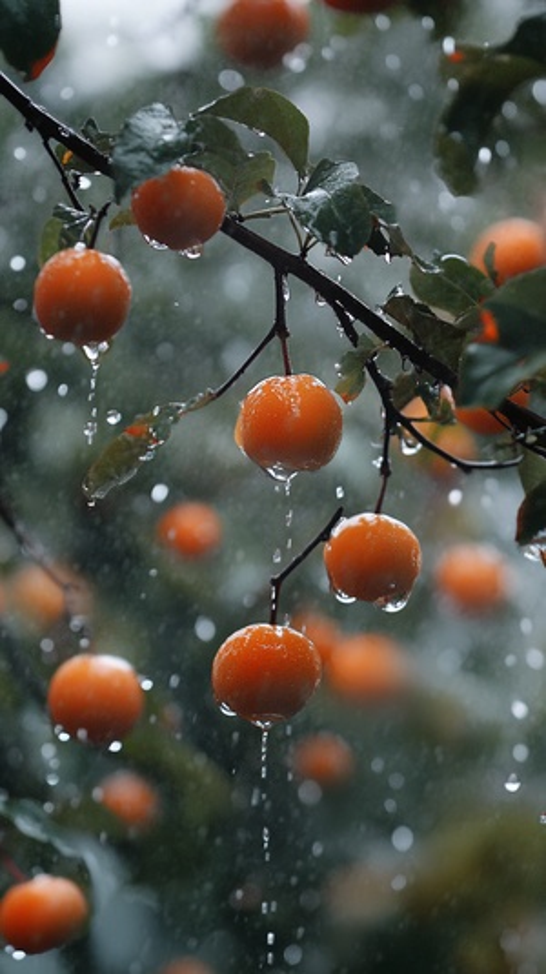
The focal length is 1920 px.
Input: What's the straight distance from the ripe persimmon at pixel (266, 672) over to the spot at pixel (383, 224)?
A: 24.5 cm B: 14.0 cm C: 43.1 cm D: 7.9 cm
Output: A
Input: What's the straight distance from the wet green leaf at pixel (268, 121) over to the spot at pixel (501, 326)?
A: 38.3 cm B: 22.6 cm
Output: B
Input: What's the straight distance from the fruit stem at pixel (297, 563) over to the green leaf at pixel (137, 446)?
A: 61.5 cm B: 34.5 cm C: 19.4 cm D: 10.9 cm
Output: D
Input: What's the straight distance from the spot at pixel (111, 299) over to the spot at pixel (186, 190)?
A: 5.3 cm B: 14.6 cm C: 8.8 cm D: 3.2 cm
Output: C
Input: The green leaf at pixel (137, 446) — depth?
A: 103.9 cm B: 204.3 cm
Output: A
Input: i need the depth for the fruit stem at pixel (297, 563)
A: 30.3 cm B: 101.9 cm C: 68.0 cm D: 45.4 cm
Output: B
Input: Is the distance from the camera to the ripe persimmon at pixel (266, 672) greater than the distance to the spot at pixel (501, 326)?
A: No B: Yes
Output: B
